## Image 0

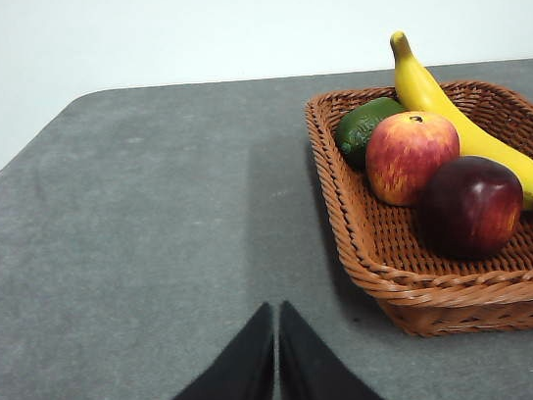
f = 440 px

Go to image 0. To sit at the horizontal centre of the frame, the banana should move left.
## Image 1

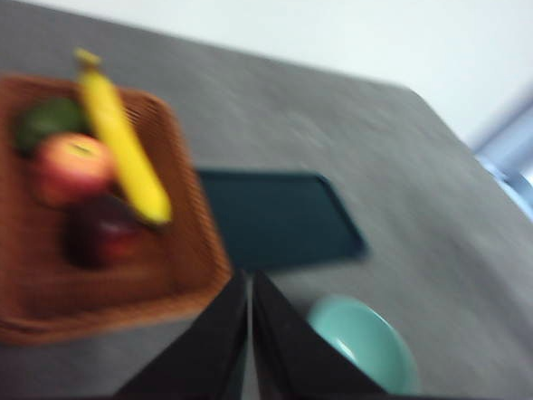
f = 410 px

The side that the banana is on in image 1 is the left.
